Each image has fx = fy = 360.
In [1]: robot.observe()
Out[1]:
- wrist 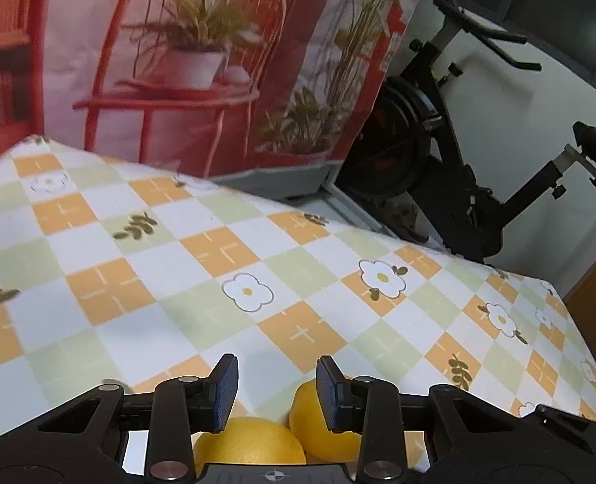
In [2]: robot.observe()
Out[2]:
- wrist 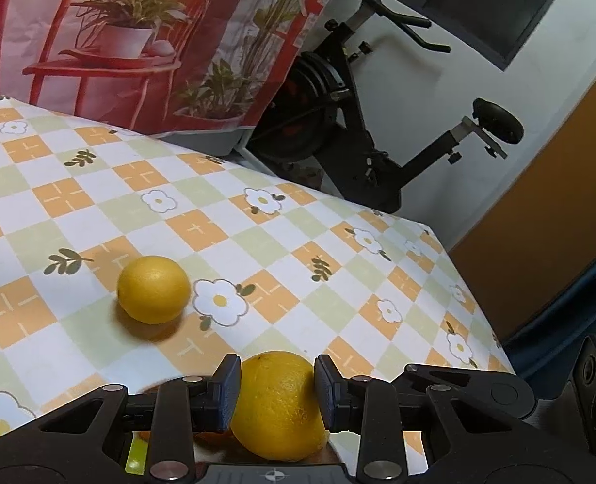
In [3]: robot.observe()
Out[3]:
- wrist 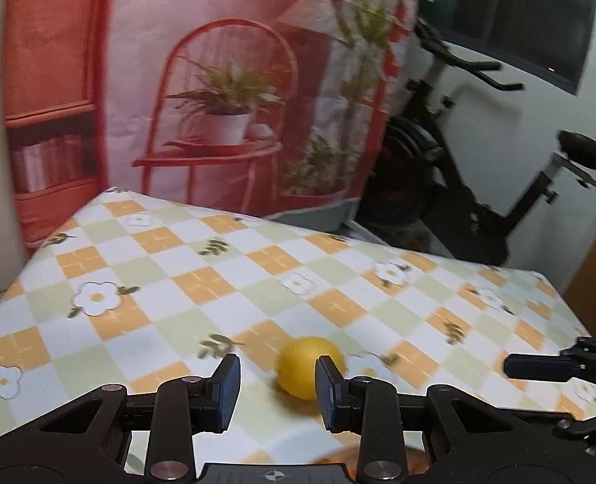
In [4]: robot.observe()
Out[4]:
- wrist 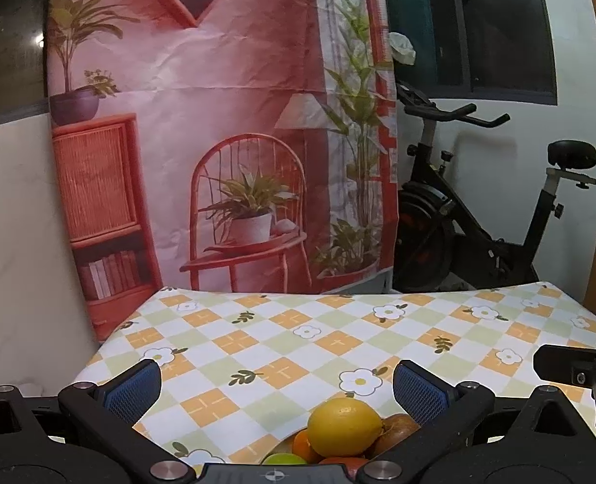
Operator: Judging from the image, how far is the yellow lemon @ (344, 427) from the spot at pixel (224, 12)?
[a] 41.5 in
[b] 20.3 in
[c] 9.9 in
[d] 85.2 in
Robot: a
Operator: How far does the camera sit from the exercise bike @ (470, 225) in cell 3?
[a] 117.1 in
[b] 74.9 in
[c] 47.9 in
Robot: c
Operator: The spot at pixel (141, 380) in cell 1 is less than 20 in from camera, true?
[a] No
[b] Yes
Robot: b
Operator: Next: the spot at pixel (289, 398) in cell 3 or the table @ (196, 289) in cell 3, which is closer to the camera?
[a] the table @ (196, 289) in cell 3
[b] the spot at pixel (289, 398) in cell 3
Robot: b
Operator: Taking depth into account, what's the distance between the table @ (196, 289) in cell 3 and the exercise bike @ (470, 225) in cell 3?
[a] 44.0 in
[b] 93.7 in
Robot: a
